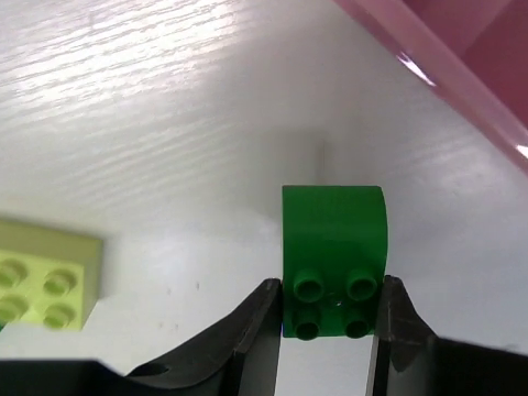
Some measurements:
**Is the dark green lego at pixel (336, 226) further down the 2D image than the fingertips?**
No.

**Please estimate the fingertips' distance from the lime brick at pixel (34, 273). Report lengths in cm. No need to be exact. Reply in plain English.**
roughly 10 cm

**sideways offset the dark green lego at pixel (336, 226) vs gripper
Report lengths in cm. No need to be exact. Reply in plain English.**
About 1 cm to the right, I think.

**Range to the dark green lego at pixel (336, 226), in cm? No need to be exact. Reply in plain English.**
About 13 cm from the camera.

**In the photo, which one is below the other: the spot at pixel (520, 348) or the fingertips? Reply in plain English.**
The spot at pixel (520, 348) appears below the fingertips in the photo.

